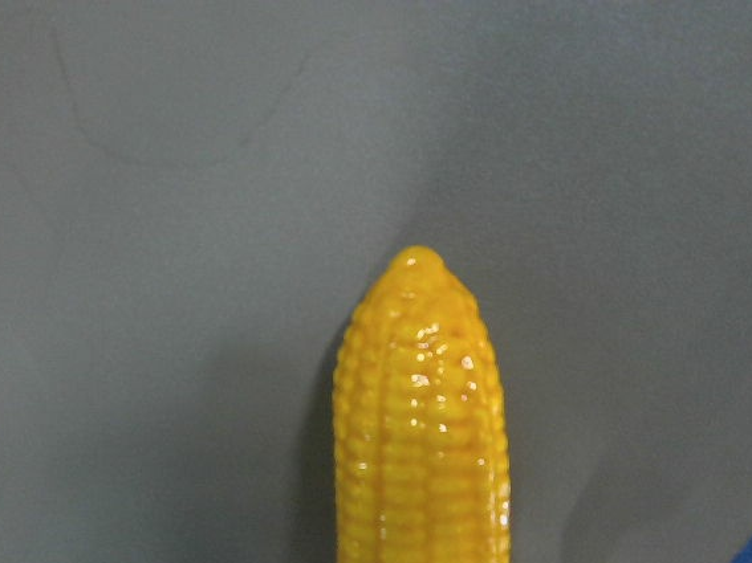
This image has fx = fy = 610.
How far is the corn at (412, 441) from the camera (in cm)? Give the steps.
Physical size ≈ 3.6 cm
Edge pixels: (335, 443), (506, 440)
Size in the image = √((506 − 335)² + (443 − 440)²) = 171 px
Distance from the camera = focal length × physical size ÷ size in the image = 610 × 3.6 ÷ 171 = 12.8 cm
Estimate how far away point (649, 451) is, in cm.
15.9
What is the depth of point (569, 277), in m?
0.15
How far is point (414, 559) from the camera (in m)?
0.12
